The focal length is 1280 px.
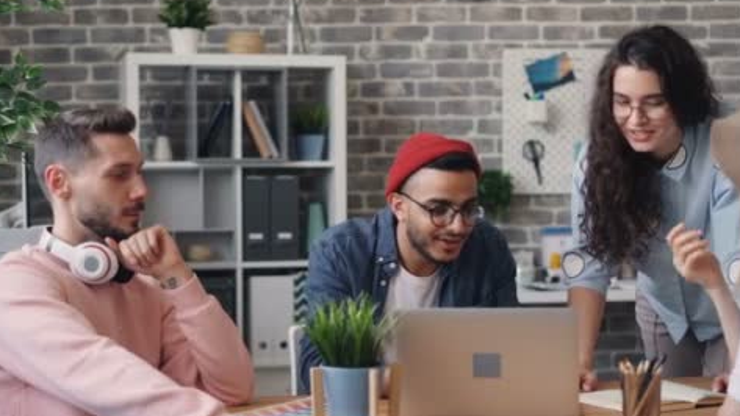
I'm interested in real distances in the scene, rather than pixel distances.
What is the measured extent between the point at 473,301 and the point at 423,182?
37 cm

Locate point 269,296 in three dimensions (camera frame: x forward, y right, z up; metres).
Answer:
(5.11, -0.40, -0.35)

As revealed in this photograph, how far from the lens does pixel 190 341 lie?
2639 millimetres

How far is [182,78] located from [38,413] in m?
3.17

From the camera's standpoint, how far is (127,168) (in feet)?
8.42

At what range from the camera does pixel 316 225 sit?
5.27 m

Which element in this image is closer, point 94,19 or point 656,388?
point 656,388

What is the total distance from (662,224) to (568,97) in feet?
8.44

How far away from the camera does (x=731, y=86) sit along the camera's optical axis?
5787mm

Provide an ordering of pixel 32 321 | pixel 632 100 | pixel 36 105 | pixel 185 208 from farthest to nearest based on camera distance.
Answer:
pixel 185 208 > pixel 36 105 > pixel 632 100 > pixel 32 321

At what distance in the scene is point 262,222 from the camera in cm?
515

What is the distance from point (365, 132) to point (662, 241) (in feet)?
8.33

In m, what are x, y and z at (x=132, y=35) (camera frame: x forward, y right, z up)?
(5.43, -1.01, 0.73)

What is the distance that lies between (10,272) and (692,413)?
1.33m

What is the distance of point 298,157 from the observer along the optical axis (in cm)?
526

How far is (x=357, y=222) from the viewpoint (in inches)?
122

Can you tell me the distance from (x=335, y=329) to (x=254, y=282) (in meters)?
2.95

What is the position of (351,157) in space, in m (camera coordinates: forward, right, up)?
(5.59, -0.08, 0.22)

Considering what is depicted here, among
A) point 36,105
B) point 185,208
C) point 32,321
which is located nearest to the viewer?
point 32,321

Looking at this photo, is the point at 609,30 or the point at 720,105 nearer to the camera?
the point at 720,105

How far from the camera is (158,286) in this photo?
2.74 meters

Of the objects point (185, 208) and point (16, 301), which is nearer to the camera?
point (16, 301)

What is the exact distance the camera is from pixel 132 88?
505 centimetres
